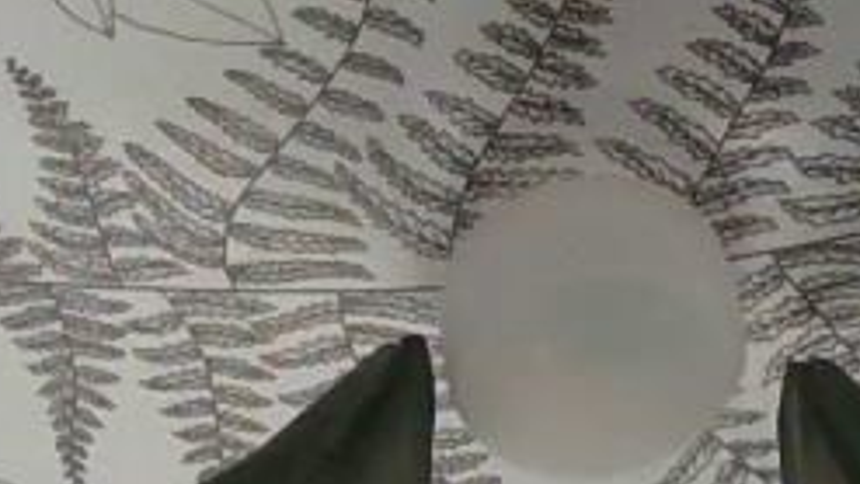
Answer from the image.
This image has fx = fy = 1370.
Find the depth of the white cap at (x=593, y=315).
14.8cm.
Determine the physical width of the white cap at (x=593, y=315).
3.3cm.
